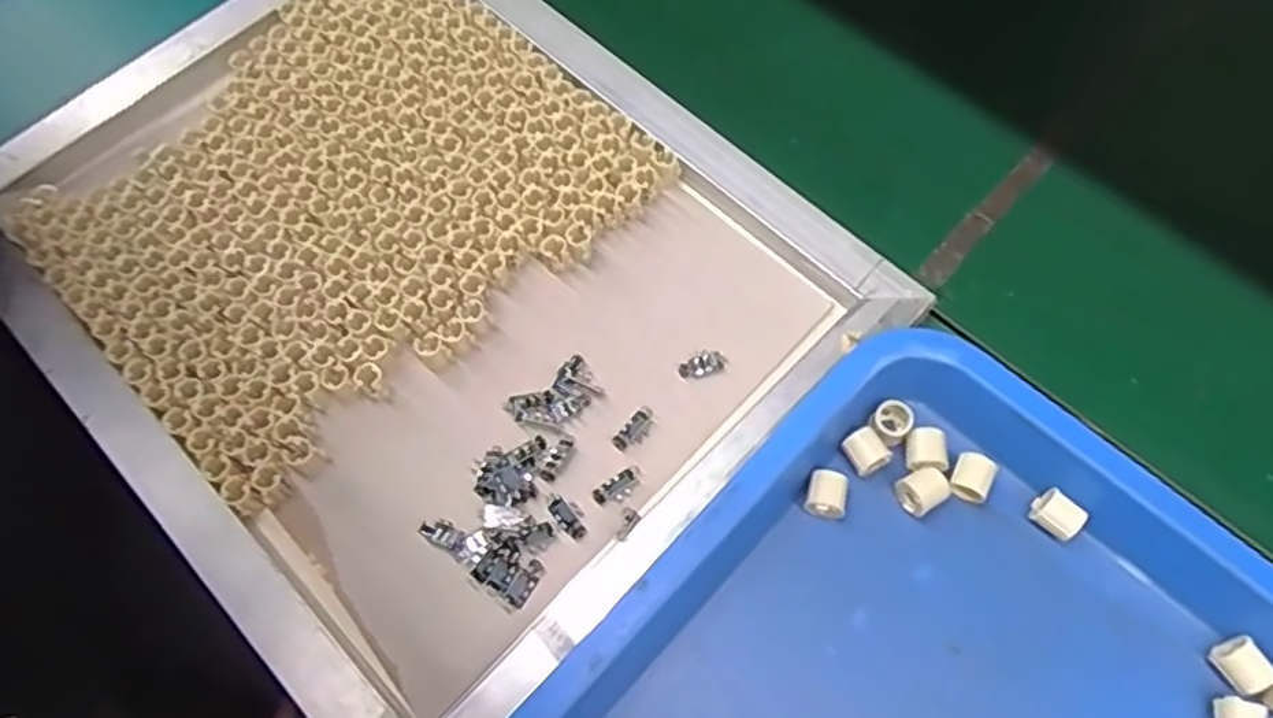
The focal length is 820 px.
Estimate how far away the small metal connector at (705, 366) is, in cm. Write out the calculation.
Endpoints: (679, 375), (724, 356)
Actual size ≈ 2.7 cm
Apparent size = √((724 − 679)² + (375 − 356)²) = 49 px
Depth = focal length × actual size ÷ apparent size = 820 × 2.7 ÷ 49 = 45.2 cm
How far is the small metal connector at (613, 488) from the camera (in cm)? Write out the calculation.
Endpoints: (595, 501), (640, 472)
Actual size ≈ 2.7 cm
Apparent size = √((640 − 595)² + (501 − 472)²) = 54 px
Depth = focal length × actual size ÷ apparent size = 820 × 2.7 ÷ 54 = 41.0 cm
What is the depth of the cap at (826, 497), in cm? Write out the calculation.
Endpoints: (826, 468), (826, 518)
Actual size ≈ 2.5 cm
Apparent size = 518 − 468 = 50 px
Depth = focal length × actual size ÷ apparent size = 820 × 2.5 ÷ 50 = 41.0 cm
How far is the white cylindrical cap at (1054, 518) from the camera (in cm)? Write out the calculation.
Endpoints: (1034, 498), (1078, 533)
Actual size ≈ 2.8 cm
Apparent size = √((1078 − 1034)² + (533 − 498)²) = 56 px
Depth = focal length × actual size ÷ apparent size = 820 × 2.8 ÷ 56 = 41.0 cm
